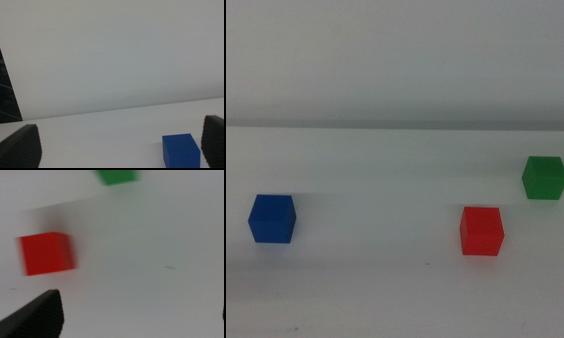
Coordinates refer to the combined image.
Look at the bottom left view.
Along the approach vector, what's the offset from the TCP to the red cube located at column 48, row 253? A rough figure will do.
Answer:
140 mm
